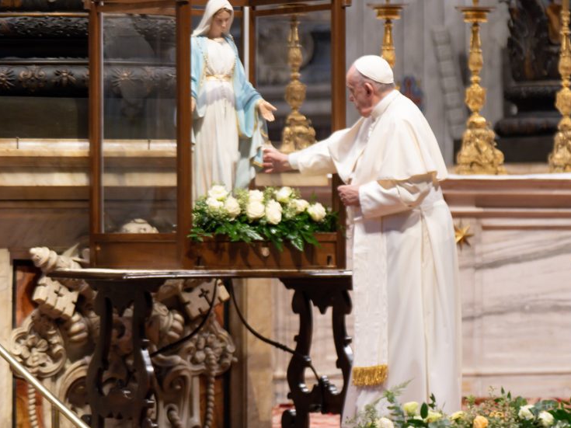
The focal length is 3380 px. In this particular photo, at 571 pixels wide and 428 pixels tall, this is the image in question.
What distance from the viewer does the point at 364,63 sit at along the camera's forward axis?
13.5 metres

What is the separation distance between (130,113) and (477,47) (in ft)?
20.2

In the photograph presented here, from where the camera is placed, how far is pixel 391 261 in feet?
44.0

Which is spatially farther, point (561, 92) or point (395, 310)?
point (561, 92)

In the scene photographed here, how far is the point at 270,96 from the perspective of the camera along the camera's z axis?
1447 cm

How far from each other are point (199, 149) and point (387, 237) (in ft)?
2.82

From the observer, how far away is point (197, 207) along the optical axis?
13.0 meters

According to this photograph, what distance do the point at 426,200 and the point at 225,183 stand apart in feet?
2.77

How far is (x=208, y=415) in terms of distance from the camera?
14.3 meters

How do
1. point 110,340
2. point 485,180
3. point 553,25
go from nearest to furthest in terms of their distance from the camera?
1. point 110,340
2. point 485,180
3. point 553,25

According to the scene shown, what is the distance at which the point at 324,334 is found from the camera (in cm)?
1806

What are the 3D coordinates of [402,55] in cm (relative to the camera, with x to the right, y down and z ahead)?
(82, -112, 2388)

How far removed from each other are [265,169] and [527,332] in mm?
5068

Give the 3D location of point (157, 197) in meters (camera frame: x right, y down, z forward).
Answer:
(-0.49, -0.06, 12.98)

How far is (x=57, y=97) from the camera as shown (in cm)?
1383

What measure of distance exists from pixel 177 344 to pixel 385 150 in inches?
50.0

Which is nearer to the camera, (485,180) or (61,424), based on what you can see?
(61,424)

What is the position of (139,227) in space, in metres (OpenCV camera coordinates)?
(-0.57, 0.05, 13.10)

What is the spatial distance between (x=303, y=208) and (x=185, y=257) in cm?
69

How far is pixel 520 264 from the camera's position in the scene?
18515 millimetres

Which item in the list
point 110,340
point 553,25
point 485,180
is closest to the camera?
point 110,340

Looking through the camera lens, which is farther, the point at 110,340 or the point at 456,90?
the point at 456,90

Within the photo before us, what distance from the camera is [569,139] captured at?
63.7 feet
